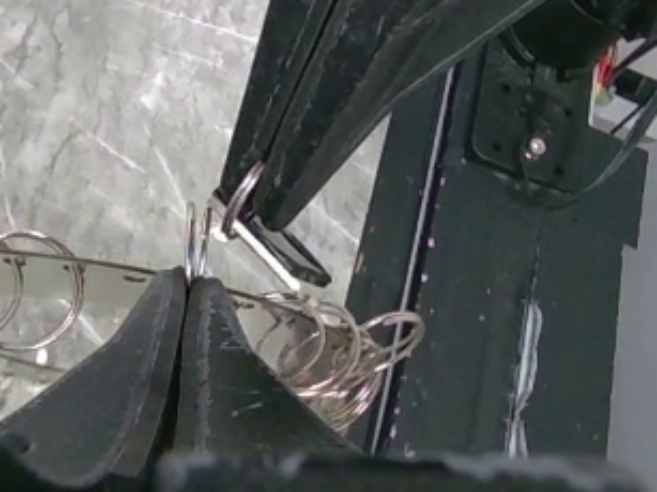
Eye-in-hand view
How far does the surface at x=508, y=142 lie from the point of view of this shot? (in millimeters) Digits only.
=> 488
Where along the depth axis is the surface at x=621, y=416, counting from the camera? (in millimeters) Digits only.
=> 468
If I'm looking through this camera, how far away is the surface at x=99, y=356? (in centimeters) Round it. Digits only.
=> 10
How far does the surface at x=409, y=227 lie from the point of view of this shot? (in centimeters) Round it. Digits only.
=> 46
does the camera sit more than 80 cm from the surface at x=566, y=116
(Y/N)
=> N
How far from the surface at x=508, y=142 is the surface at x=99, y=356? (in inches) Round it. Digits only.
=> 16
